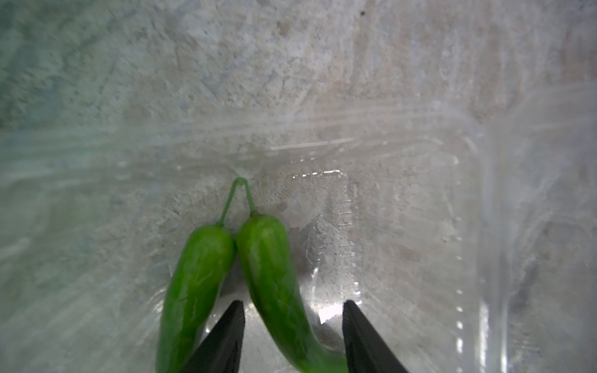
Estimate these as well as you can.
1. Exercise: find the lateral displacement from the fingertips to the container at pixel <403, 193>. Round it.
6 centimeters to the right.
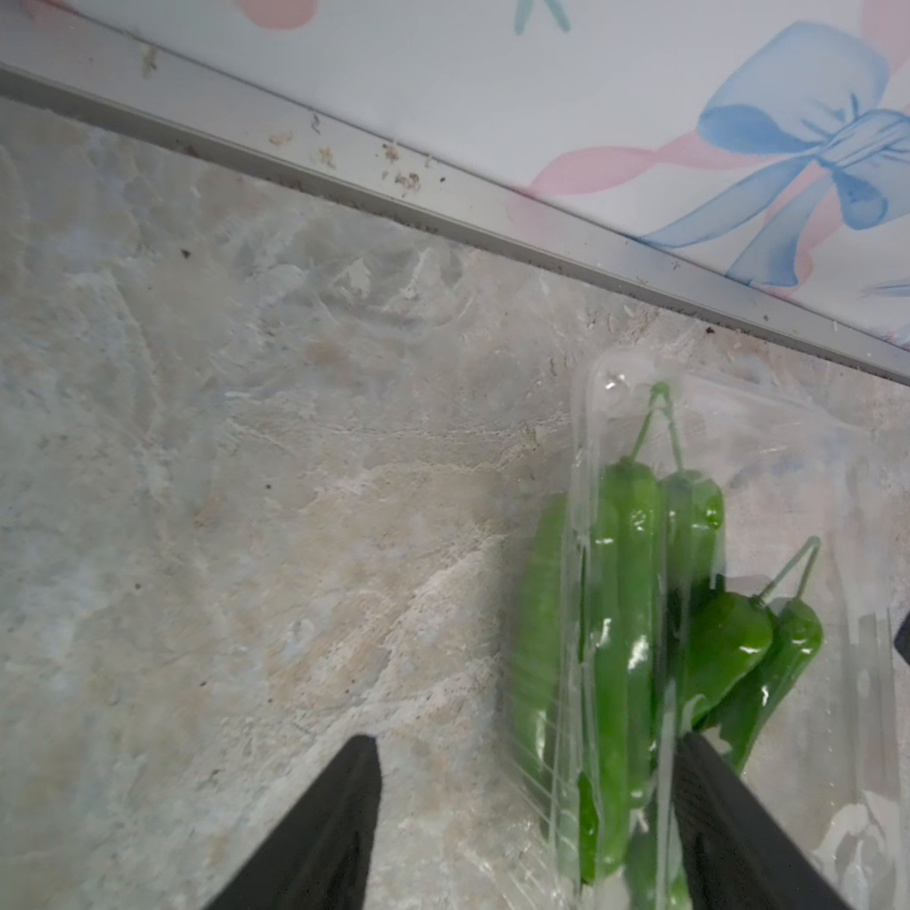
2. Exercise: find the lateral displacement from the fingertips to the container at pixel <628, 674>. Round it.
3 centimeters to the right.
